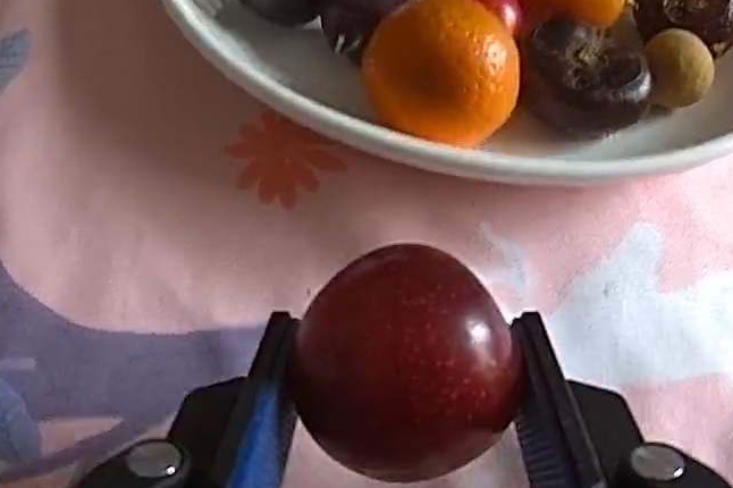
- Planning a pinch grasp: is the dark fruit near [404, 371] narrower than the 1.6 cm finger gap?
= No.
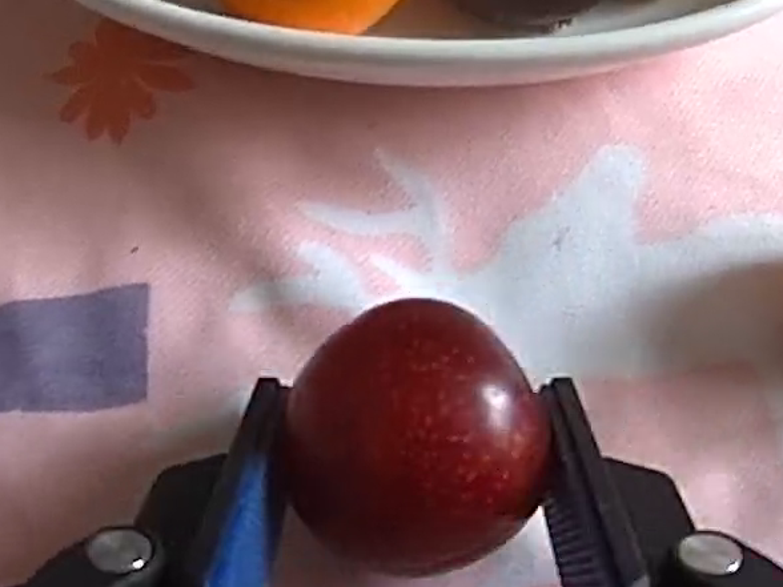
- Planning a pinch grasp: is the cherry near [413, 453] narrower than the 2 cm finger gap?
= No.
